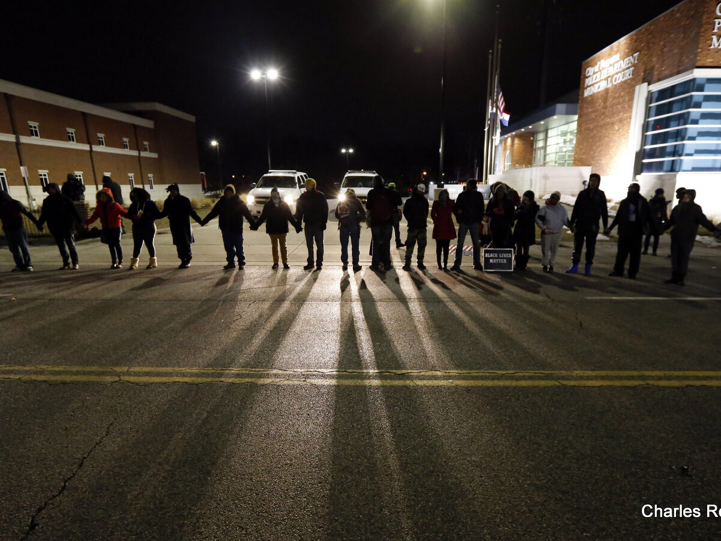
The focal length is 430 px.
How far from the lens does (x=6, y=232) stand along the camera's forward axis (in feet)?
30.8

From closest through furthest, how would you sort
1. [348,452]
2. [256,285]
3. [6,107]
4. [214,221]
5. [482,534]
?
[482,534] → [348,452] → [256,285] → [214,221] → [6,107]

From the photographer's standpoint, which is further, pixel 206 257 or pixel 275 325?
pixel 206 257

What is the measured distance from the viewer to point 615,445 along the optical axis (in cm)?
310

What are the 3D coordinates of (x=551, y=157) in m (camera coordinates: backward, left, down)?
(-42.40, -19.41, -11.45)

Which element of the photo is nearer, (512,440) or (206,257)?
(512,440)

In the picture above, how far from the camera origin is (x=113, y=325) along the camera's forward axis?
6.01m

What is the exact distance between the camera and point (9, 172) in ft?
106

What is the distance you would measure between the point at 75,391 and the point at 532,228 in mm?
8442

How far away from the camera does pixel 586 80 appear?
29801mm

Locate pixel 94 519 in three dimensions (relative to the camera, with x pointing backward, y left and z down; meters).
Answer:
(-2.56, 1.55, 1.45)

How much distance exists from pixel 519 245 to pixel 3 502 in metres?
8.98

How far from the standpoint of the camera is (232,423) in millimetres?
3526

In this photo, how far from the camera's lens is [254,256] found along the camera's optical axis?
11207 millimetres

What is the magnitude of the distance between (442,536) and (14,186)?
133ft

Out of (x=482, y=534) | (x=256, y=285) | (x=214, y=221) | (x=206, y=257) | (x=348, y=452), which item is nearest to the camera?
(x=482, y=534)

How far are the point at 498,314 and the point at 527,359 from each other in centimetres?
162

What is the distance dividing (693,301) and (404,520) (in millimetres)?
6934

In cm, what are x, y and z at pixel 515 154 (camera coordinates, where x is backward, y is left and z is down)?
(-5143, -1904, -1428)

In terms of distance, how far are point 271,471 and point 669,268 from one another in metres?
10.2

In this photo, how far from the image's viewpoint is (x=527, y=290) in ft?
24.9

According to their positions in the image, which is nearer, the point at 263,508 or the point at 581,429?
the point at 263,508

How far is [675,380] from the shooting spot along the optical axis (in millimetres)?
4103
